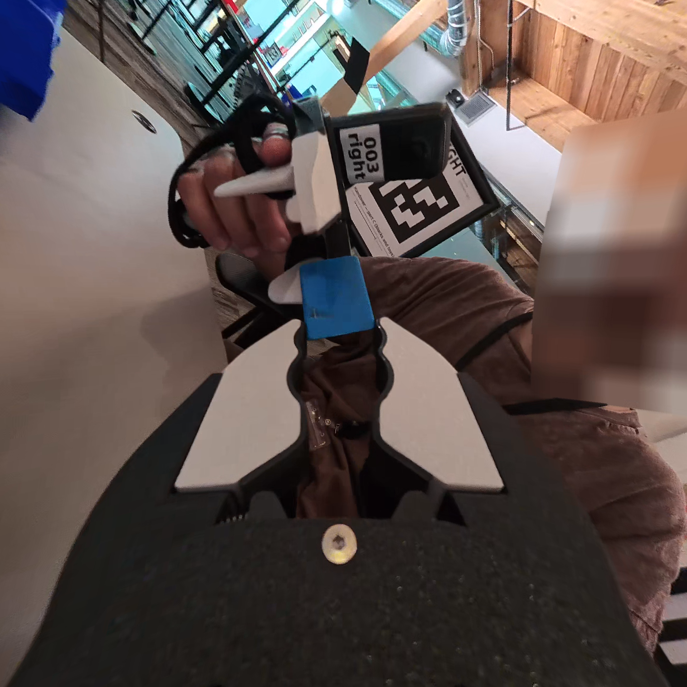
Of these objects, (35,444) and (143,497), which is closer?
(143,497)

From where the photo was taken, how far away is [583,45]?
2.79m

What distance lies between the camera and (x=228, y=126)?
0.550ft

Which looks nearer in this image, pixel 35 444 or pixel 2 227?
pixel 35 444

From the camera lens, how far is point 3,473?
0.458 feet

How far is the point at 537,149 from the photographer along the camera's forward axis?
3.39 m

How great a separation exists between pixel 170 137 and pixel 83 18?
268.1cm

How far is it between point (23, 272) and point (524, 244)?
190.70 inches

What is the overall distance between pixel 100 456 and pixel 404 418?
0.649 ft

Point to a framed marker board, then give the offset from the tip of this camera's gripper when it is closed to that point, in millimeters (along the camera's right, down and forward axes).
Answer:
(420, 208), offset (176, -298, 514)

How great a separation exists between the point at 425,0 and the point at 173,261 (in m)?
4.66

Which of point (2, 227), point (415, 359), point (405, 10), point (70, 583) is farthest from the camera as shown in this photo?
point (405, 10)

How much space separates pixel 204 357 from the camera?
29.0 centimetres

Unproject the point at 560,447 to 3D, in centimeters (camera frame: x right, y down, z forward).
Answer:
(26.3, 12.6, 34.9)

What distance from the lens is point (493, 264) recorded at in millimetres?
4239

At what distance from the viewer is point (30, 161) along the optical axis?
0.791ft

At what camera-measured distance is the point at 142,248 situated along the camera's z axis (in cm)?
29.8

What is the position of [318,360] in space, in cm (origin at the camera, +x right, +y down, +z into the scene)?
(-4.4, 2.9, 50.5)

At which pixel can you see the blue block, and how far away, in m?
(336, 297), 0.131 m

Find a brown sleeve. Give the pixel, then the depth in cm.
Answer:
(464,316), 43.7 cm
